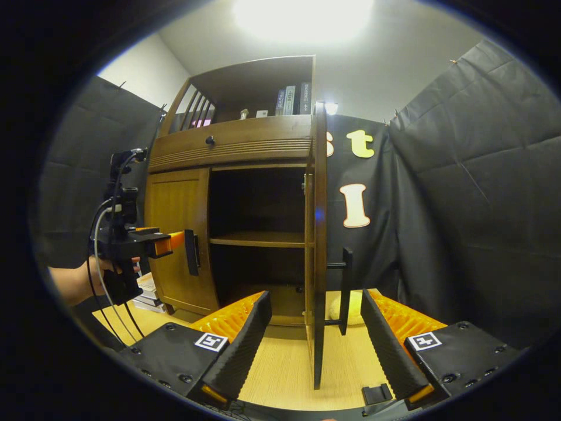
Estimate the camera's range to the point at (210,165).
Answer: Around 49.1 centimetres.
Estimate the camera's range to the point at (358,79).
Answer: Around 119.1 centimetres.
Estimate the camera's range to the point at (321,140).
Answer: Around 17.1 centimetres.
